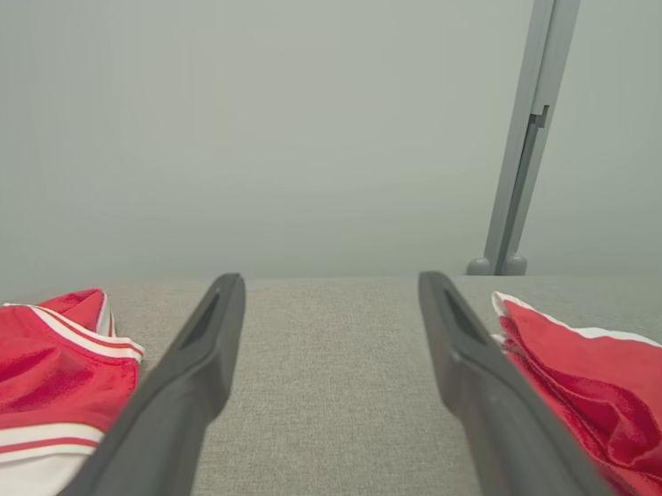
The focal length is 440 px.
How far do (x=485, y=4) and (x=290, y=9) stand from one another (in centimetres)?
26.7

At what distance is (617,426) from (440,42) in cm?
56.4

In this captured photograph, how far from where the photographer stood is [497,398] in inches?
2.71

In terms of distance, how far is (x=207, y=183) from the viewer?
0.701 meters

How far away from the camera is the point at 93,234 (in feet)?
2.399

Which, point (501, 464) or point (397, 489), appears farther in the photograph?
point (397, 489)

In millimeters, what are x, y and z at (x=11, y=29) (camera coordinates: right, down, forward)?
(-429, -294, 588)

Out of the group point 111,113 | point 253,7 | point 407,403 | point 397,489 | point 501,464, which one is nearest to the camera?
point 501,464

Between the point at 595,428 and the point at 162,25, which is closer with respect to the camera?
the point at 595,428

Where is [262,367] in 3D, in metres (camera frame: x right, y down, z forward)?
(-0.051, 0.090, 0.331)

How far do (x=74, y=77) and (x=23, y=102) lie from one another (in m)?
0.087

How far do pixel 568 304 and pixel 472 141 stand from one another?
13.75 inches

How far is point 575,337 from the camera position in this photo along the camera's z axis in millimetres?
268

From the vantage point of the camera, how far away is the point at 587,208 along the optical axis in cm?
75.1

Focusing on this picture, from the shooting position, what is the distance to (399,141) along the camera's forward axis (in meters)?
0.683

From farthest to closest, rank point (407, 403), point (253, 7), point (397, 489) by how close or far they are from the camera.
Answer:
point (253, 7) > point (407, 403) > point (397, 489)

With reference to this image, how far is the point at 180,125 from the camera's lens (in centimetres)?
66.0

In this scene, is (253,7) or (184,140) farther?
(184,140)

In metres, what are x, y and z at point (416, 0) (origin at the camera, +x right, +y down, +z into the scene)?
(0.117, -0.337, 0.595)

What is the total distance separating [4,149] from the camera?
26.06 inches

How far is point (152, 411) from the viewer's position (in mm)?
69

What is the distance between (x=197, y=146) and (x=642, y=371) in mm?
616
